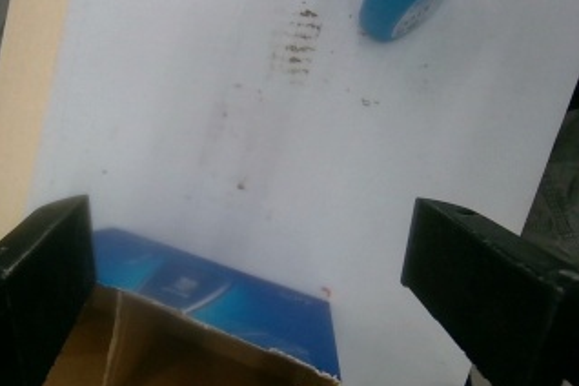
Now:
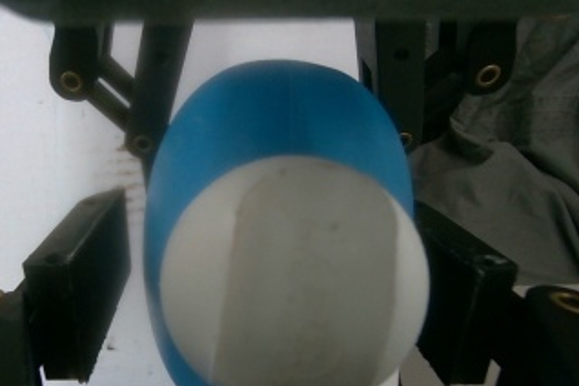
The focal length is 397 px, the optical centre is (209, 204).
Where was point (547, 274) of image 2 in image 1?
out of view
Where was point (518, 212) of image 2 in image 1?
out of view
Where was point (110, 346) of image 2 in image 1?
[240, 186]
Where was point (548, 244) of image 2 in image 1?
out of view
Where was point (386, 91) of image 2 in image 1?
out of view
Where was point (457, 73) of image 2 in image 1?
out of view
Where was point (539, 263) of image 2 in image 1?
out of view
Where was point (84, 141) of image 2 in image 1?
[274, 1]
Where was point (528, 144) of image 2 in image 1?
out of view
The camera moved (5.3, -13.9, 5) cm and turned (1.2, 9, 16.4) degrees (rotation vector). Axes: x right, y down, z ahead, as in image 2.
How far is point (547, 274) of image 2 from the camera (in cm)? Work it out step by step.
Match in image 1: out of view, so can't triangulate
Depth by eye ≈ 41.2 cm
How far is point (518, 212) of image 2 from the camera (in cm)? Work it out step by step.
Match in image 1: out of view, so can't triangulate
Depth by eye ≈ 40.0 cm
